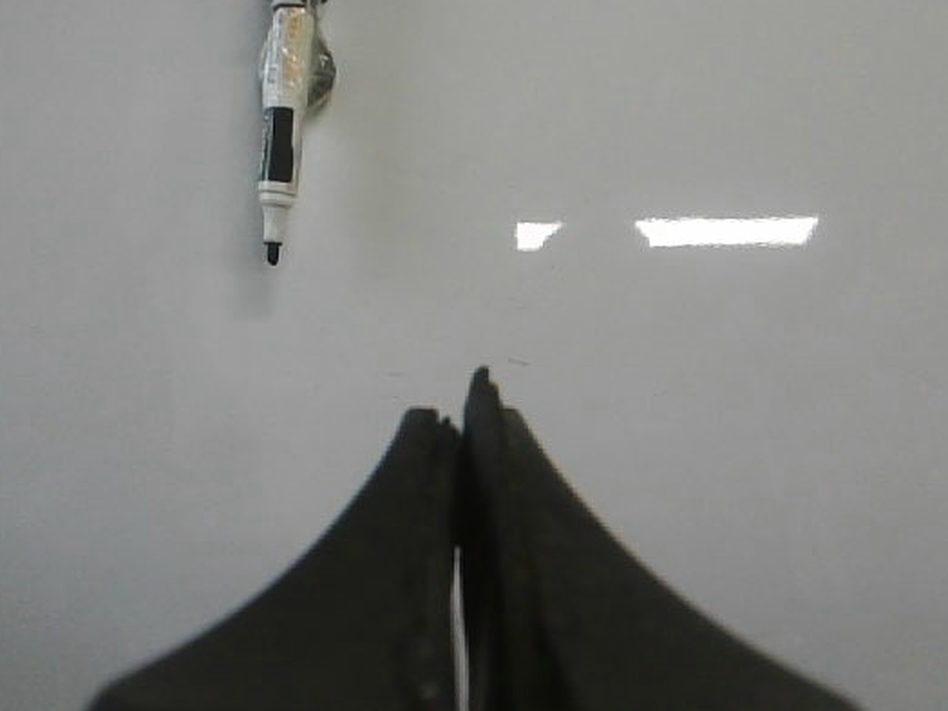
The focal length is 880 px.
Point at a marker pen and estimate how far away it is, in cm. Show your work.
Position in the image: (288, 75)
Opposite edges: (260, 83), (333, 85)
Size in pixels = sqrt((333 - 260)^2 + (85 - 83)^2) = 73 px
True size: about 2.9 cm
Distance from the camera = focal length * true size / size in pixels = 880 * 2.9 / 73 = 35.0 cm
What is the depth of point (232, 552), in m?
0.348
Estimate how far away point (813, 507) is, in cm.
35.1
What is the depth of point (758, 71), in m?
0.358
